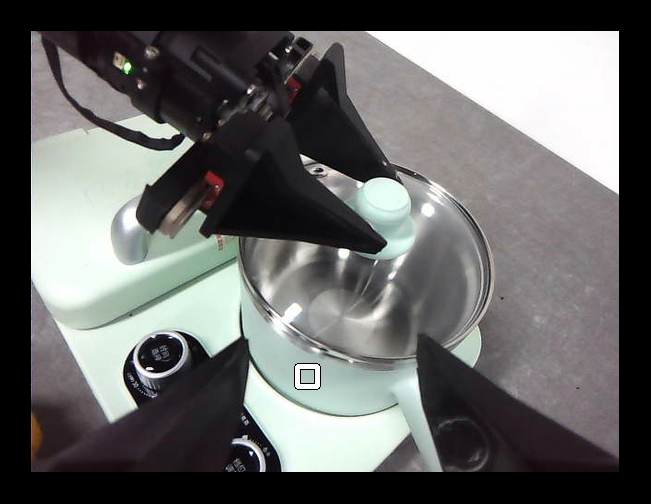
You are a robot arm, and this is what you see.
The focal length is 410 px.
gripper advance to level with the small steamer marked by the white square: 0.094 meters
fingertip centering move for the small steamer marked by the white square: 0.015 meters to the left; 0.083 meters down
